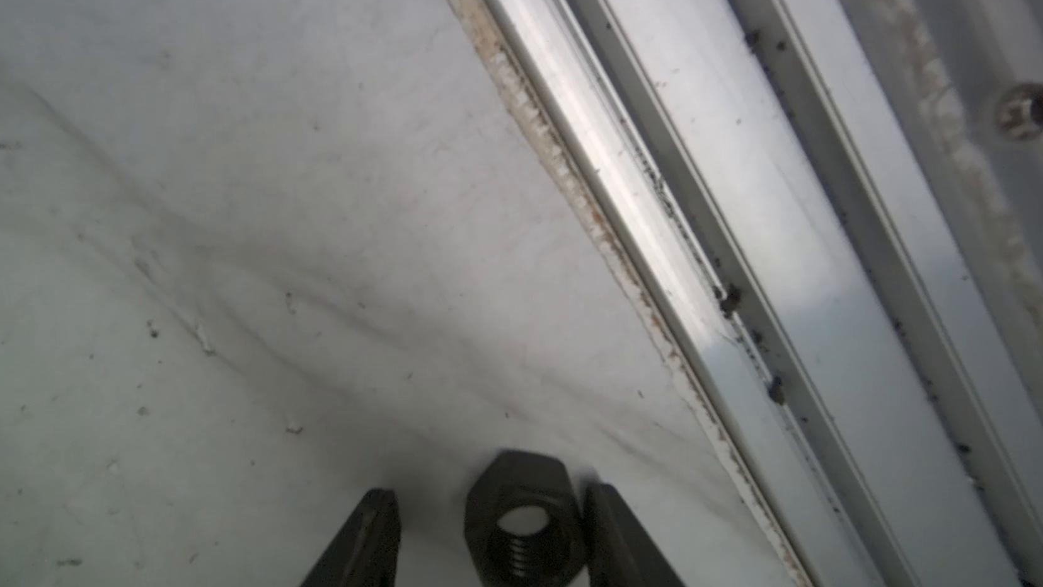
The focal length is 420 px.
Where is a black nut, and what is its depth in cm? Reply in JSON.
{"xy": [527, 547], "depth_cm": 8.9}
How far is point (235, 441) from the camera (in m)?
0.09
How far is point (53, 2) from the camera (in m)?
0.08
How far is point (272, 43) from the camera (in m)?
0.08
